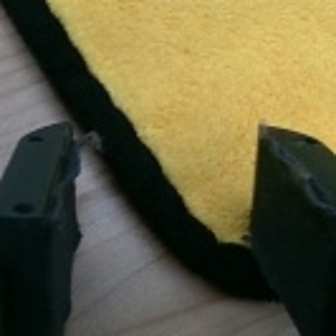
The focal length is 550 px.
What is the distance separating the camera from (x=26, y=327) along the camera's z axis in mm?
74

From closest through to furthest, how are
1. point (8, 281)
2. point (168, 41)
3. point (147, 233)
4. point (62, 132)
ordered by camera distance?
point (8, 281) < point (62, 132) < point (147, 233) < point (168, 41)

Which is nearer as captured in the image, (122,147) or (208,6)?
(122,147)

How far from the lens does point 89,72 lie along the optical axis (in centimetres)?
12.6

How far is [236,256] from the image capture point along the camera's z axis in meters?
0.11

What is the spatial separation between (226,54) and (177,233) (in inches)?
1.87

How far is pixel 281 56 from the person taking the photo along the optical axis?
0.448 feet

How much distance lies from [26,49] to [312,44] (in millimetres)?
70

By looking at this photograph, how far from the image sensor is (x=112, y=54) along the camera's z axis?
0.13 metres

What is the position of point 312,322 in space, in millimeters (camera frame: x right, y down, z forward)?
(20, 22, 80)

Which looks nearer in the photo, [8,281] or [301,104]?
[8,281]

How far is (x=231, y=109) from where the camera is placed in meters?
0.13

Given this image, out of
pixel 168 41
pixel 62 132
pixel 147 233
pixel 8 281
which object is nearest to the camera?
pixel 8 281

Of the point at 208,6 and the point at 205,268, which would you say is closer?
the point at 205,268

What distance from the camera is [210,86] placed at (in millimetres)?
130

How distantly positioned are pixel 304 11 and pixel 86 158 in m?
0.07

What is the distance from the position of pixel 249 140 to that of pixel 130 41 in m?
0.04

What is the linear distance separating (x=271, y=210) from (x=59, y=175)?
35 millimetres

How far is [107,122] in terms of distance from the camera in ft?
0.40

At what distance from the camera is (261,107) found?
0.425 ft

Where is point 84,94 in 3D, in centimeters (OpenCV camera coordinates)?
(-1.9, -1.7, 12.3)

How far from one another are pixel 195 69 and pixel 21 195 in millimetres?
69

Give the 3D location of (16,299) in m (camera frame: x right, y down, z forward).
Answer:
(-0.021, 0.018, 0.073)
